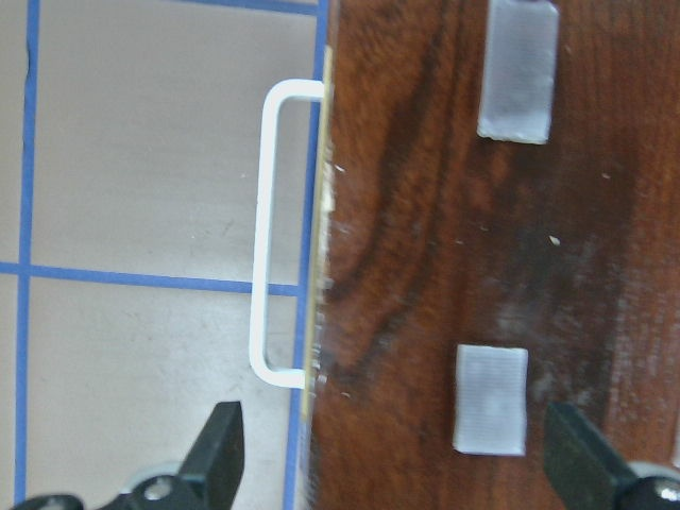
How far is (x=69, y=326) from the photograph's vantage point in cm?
41.8

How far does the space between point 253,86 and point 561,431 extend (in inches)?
14.15

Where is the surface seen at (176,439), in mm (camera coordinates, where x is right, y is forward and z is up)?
(-150, 432, -162)

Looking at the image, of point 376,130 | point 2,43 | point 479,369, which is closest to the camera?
point 376,130

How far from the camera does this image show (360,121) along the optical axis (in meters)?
0.21

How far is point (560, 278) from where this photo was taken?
0.758 ft

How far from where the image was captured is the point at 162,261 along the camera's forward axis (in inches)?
16.40

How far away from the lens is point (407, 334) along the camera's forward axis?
22.2cm

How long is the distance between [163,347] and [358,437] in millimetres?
256

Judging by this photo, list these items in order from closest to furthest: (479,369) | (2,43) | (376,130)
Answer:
(376,130)
(479,369)
(2,43)

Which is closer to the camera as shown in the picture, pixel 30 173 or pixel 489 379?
pixel 489 379

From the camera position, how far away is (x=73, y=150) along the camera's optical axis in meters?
0.41

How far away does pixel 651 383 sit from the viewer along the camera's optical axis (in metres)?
0.24

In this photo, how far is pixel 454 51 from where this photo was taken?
208mm

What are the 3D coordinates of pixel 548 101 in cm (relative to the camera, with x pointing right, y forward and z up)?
(8.8, 21.8, 6.7)

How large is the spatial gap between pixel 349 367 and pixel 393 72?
0.13 meters

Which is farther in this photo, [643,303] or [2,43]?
[2,43]

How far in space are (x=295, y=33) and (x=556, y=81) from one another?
0.25 metres

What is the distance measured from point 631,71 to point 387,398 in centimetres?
18.4

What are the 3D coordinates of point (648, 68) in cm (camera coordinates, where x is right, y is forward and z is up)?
(13.5, 22.2, 8.3)

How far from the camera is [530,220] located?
0.23 m

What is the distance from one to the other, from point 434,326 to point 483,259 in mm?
38

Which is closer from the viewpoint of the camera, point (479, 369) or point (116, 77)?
point (479, 369)
